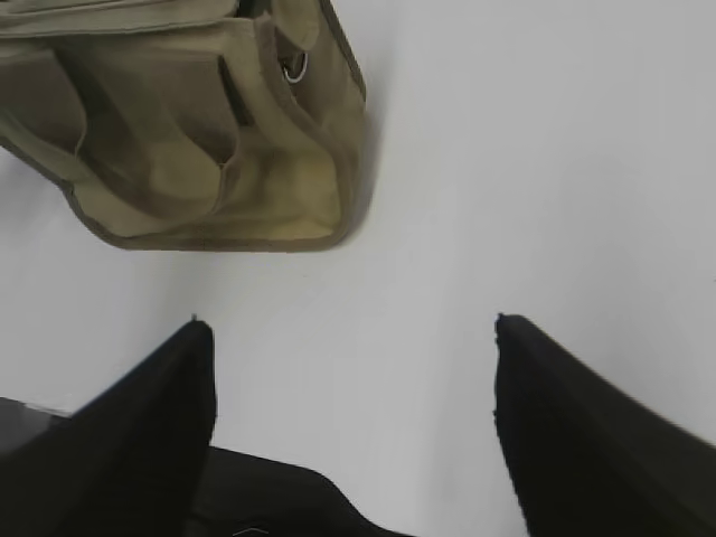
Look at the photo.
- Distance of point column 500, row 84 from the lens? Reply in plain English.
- That's 478 mm.
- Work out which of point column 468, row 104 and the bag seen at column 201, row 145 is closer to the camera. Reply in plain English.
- That's the bag seen at column 201, row 145.
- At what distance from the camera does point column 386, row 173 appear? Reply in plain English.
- Estimated at 468 mm.
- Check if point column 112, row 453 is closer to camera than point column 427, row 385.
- yes
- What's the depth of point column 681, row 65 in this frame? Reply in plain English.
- It's about 444 mm away.
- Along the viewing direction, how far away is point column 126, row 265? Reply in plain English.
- Depth: 493 mm.
